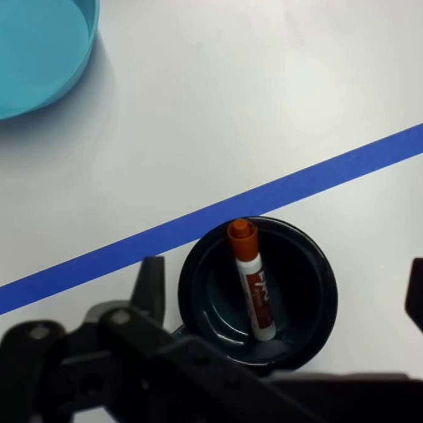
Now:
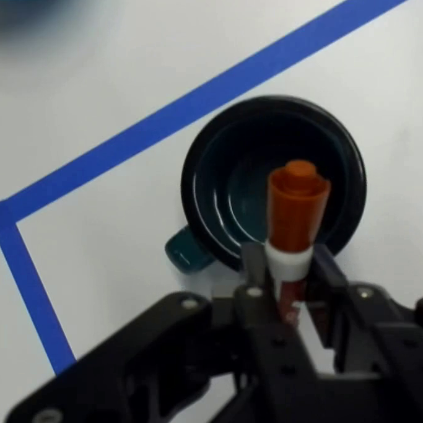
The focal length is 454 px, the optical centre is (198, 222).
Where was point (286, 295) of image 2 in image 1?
moved
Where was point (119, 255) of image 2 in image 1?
hidden
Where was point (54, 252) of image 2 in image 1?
hidden
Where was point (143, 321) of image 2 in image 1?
on the gripper
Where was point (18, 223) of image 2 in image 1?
out of view
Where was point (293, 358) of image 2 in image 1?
on the gripper
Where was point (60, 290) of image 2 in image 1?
hidden
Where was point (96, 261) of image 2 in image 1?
hidden
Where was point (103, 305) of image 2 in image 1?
hidden
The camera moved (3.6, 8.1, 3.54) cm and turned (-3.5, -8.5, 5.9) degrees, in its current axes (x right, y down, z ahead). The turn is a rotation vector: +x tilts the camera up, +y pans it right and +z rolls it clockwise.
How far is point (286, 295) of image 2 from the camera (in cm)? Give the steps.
In image 1: it moved, so can't triangulate
Depth ≈ 16.4 cm
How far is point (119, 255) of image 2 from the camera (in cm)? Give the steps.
In image 1: hidden, so can't triangulate
Depth ≈ 37.6 cm
